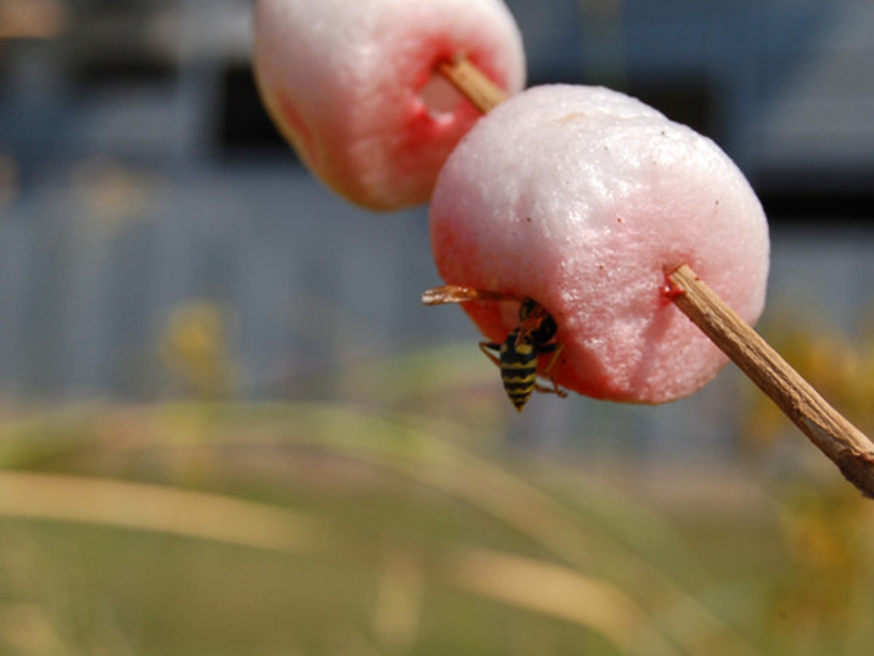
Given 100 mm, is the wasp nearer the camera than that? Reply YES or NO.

NO

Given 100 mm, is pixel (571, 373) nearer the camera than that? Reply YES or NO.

NO

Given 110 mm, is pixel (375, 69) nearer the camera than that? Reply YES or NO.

NO

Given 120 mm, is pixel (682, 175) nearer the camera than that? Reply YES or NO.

NO

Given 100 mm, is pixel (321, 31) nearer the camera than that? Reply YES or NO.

NO

